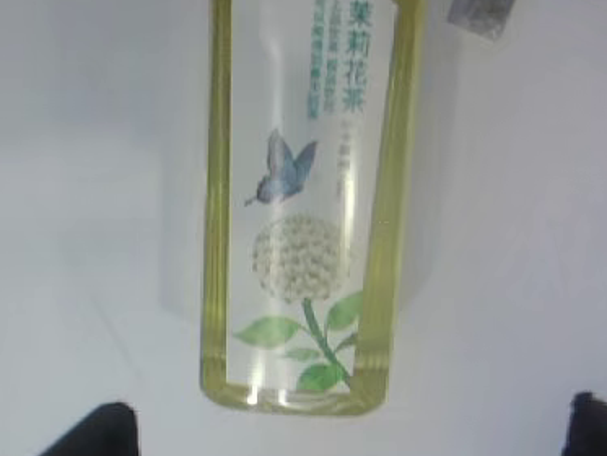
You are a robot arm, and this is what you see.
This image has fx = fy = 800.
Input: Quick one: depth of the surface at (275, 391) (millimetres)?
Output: Around 233 millimetres
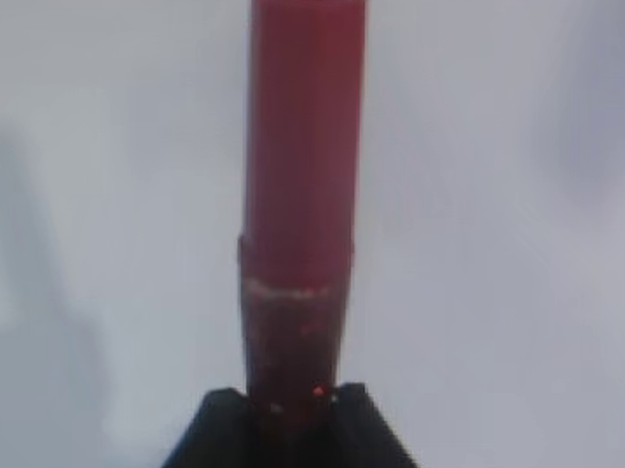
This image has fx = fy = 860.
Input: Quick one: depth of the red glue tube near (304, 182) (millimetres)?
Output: Around 95 millimetres
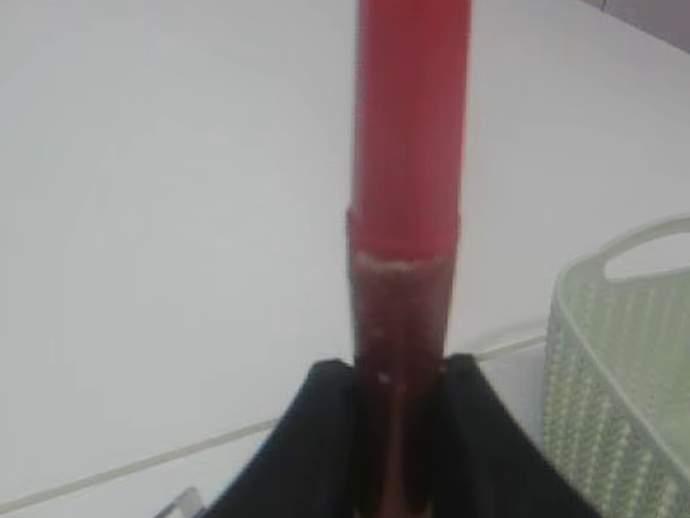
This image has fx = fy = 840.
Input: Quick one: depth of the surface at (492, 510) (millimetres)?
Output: Around 81 millimetres
